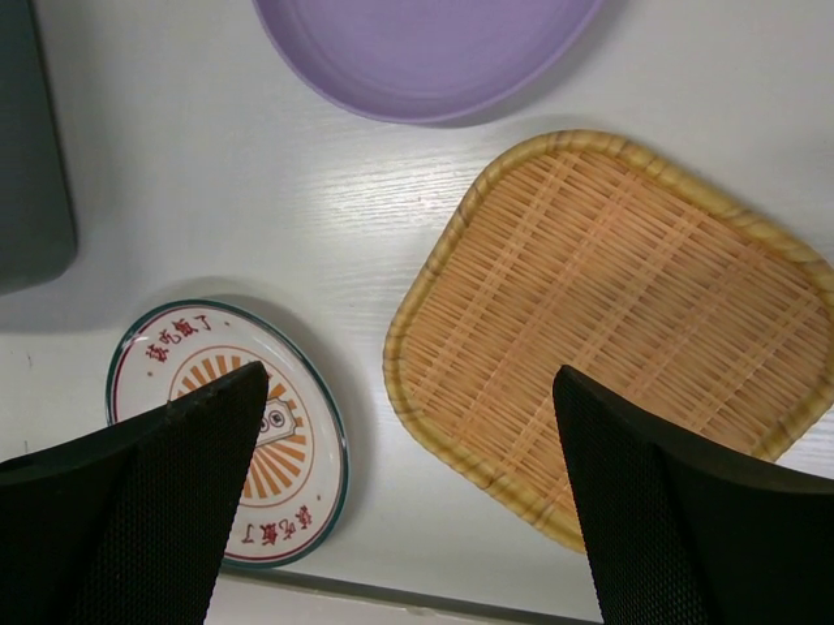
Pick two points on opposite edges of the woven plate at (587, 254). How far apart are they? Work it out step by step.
Physical span ≈ 19.7 cm
Edges: (435, 246), (781, 451)
Span in pixels = sqrt((781 - 435)^2 + (451 - 246)^2) = 402 px
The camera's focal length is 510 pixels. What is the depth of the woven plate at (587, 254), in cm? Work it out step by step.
Depth = focal length * physical span / span in pixels = 510 * 19.7 / 402 = 25.0 cm
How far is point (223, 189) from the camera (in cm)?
33.1
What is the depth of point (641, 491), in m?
0.087
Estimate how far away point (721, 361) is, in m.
0.252
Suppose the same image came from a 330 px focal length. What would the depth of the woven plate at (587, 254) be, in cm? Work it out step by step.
Depth = focal length * physical span / span in pixels = 330 * 19.7 / 402 = 16.2 cm
